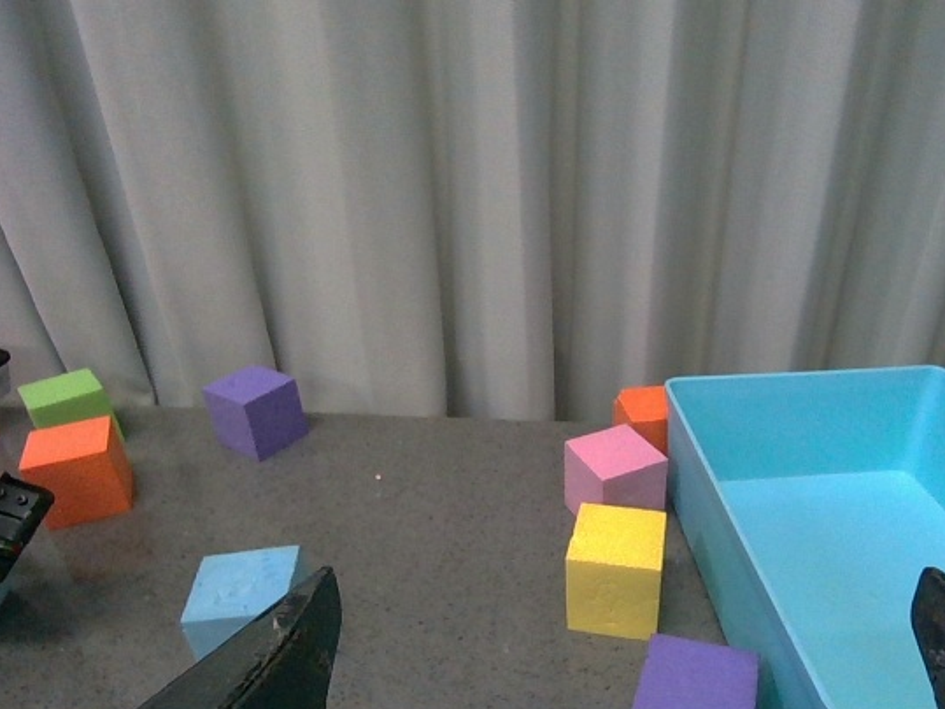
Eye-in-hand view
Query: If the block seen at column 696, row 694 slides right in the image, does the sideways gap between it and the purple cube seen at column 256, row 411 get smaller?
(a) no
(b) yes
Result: a
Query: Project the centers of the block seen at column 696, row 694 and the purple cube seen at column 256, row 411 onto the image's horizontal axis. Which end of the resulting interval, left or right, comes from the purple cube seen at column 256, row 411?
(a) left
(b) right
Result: a
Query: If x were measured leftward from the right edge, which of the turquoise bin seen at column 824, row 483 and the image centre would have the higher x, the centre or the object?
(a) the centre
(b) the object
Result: a
